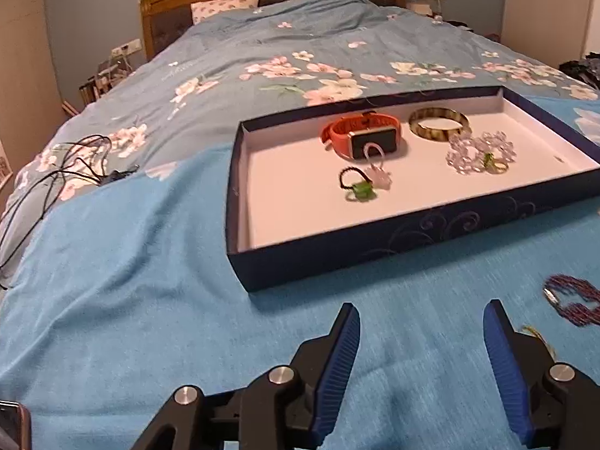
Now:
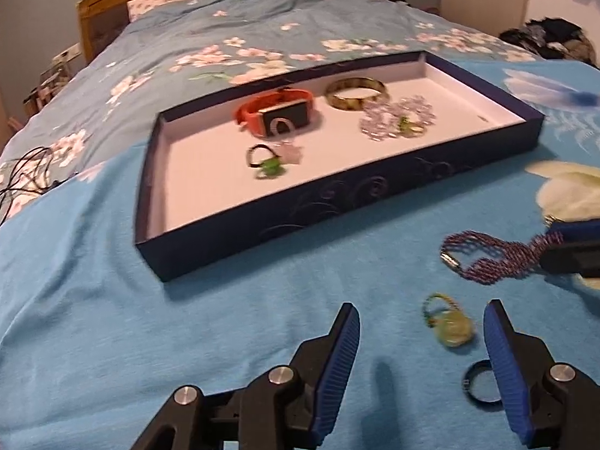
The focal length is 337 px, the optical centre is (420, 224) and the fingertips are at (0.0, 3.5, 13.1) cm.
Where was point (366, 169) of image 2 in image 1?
[462, 204]
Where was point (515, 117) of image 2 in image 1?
[592, 161]
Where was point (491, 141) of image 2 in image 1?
[571, 184]
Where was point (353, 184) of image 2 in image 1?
[450, 218]
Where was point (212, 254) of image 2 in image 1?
[307, 271]
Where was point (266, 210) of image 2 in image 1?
[366, 235]
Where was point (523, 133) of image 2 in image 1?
[599, 178]
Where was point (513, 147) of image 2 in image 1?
[588, 190]
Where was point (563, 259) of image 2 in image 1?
out of view
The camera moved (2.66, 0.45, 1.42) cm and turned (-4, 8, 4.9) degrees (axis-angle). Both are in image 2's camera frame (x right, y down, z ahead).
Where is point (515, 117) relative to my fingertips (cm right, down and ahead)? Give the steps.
Same point in image 1: (592, 161)
Lens distortion: too large to triangulate
Depth by eye ≈ 27.9 cm
Right of the camera ≈ 8.4 cm
Down from the camera ≈ -9.5 cm
Offset = (right, down, depth) − fingertips = (8.4, -9.5, 27.9) − (0.0, 3.5, 13.1) = (8.4, -13.0, 14.8) cm
If I closed now, would that point be between the fingertips? no
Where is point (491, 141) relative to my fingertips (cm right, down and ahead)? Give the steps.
Same point in image 1: (571, 184)
Lens distortion: too large to triangulate
Depth by eye ≈ 23.1 cm
Right of the camera ≈ 5.0 cm
Down from the camera ≈ -5.9 cm
Offset = (right, down, depth) − fingertips = (5.0, -5.9, 23.1) − (0.0, 3.5, 13.1) = (5.0, -9.4, 10.0) cm
If I closed now, would that point be between the fingertips? no
